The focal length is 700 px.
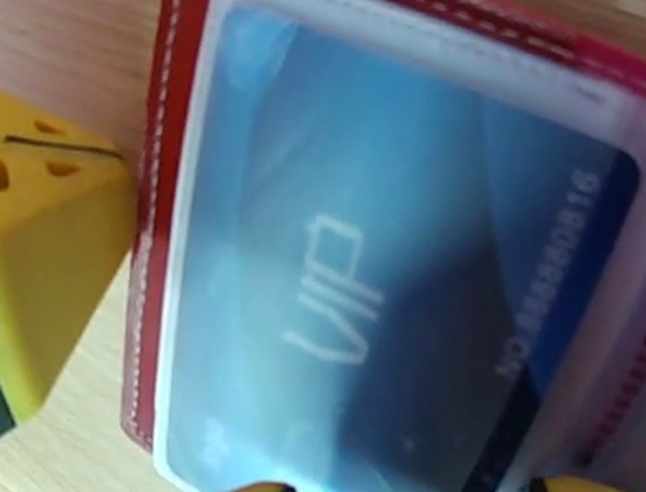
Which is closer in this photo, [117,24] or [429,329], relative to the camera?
[429,329]

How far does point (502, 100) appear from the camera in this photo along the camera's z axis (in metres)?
0.07

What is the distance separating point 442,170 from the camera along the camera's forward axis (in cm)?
7.7

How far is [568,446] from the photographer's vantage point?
0.08m

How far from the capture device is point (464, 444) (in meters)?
0.09

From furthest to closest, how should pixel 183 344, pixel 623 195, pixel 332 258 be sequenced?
pixel 183 344, pixel 332 258, pixel 623 195

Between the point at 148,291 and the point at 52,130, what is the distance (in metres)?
0.03

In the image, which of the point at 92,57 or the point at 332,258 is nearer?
the point at 332,258

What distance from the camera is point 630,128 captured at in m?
0.07

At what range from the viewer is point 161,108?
0.337 feet

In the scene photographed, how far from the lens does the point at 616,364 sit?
3.06 inches

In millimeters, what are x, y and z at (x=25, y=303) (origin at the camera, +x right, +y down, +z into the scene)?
(-40, 8, 87)

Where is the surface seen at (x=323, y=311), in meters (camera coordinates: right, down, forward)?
(0.000, 0.009, 0.092)

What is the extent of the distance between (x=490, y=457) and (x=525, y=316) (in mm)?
22

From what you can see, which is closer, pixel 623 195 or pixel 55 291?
pixel 623 195

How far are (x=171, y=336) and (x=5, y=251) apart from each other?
0.116ft

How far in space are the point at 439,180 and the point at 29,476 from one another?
17.7 cm

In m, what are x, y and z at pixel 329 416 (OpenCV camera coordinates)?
(0.001, 0.024, 0.097)

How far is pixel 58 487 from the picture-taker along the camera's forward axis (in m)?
0.18

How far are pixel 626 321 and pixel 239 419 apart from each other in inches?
2.38

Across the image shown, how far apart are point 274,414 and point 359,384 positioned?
0.02 m

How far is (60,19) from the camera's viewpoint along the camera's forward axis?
4.57 inches

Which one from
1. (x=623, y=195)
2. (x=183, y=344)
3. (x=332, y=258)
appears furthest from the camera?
(x=183, y=344)
